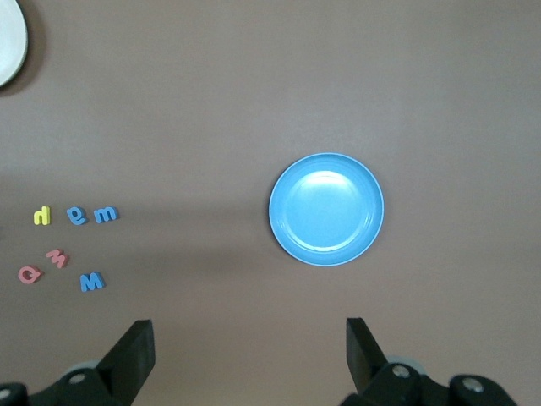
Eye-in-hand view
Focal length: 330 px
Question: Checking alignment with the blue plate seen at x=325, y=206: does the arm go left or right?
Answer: right

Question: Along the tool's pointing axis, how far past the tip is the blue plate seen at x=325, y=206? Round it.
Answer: 17in

